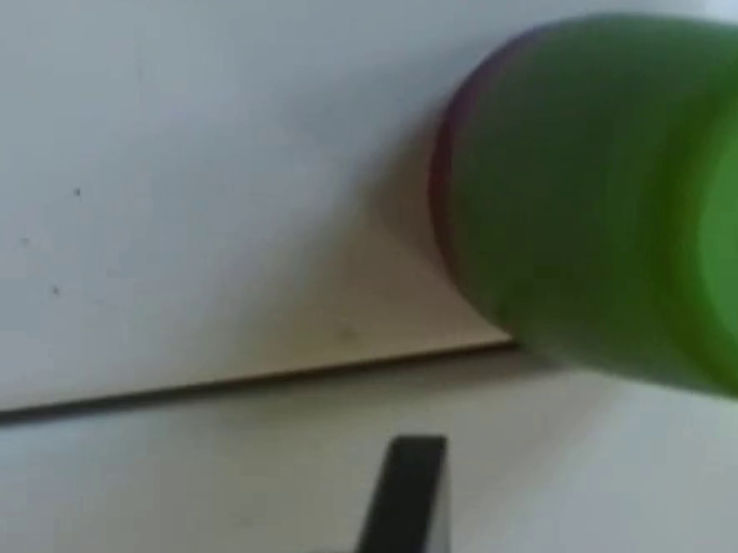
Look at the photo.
Question: Estimate the camera's range to the green cup seen at <700, 204>. A rough figure will do.
Answer: 0.17 meters from the camera.

Question: Estimate the camera's range to the surface at <299, 174>. A rough figure will do.
Answer: 0.26 meters from the camera.

Question: Estimate the camera's range to the surface at <468, 34>. A rough figure will do.
Answer: 0.26 meters from the camera.

Question: Estimate the camera's range to the surface at <337, 95>. A rough figure will do.
Answer: 0.26 meters from the camera.

Question: Estimate the camera's range to the surface at <560, 372>. A rough figure will do.
Answer: 0.27 meters from the camera.

Question: Estimate the camera's range to the surface at <210, 502>. A rough figure will do.
Answer: 0.26 meters from the camera.

